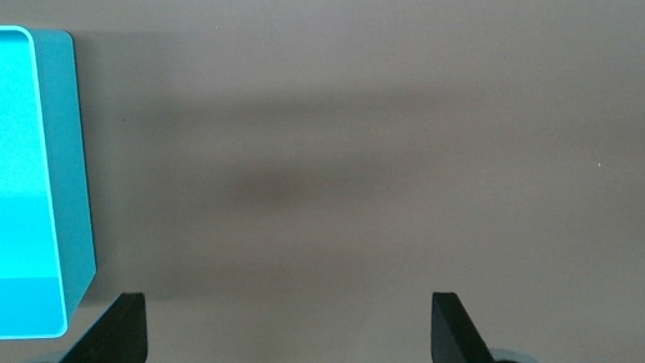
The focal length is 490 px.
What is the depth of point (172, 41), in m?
0.538
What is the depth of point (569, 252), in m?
0.625
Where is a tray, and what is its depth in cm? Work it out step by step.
Location: (66, 175)
Edge pixels: (7, 26), (7, 338)
Apparent size = 338 - 26 = 312 px
True size ≈ 33.9 cm
Depth = focal length * true size / apparent size = 490 * 33.9 / 312 = 53.2 cm
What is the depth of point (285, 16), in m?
0.537
